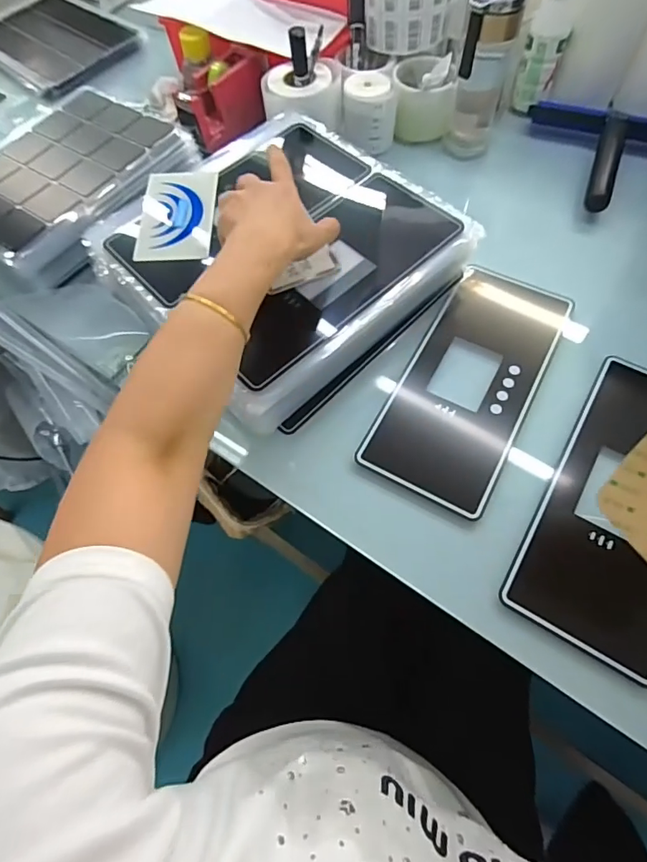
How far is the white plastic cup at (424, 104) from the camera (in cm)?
66.0
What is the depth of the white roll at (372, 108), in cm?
64.6
